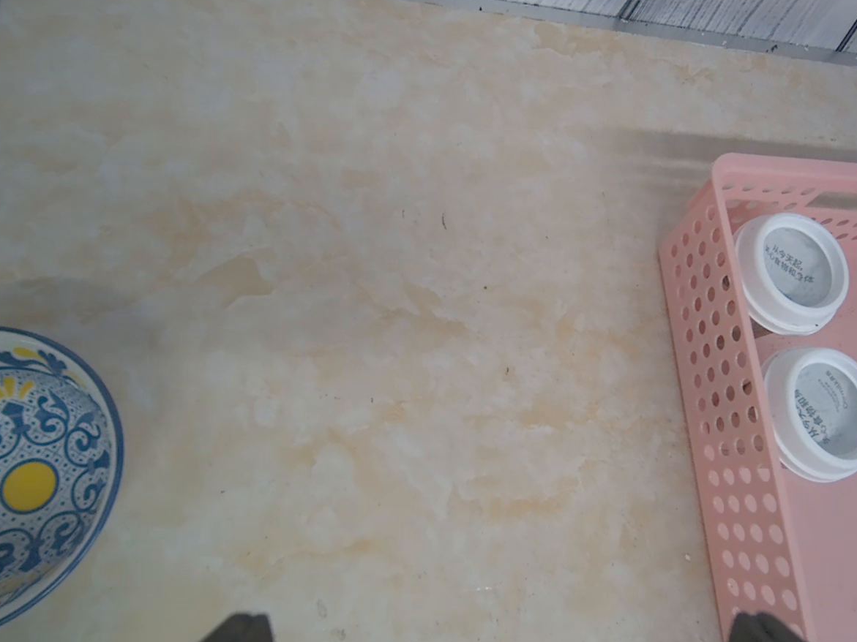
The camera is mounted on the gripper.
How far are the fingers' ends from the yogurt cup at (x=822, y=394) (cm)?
Roughly 26.3 cm.
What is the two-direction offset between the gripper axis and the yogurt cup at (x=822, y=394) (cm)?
18.9 cm right, 5.9 cm down.
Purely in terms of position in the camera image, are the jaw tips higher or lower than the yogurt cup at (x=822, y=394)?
Lower.
